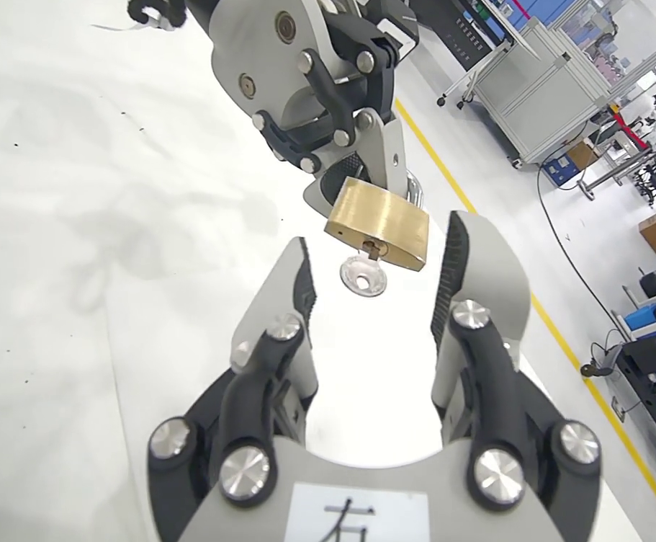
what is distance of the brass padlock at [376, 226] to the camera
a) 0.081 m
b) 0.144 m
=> b
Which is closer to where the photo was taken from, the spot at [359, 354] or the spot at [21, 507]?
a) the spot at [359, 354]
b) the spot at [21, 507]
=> b
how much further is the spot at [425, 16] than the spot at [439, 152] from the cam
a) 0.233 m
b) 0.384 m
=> b
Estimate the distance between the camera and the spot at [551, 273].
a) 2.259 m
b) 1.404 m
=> a
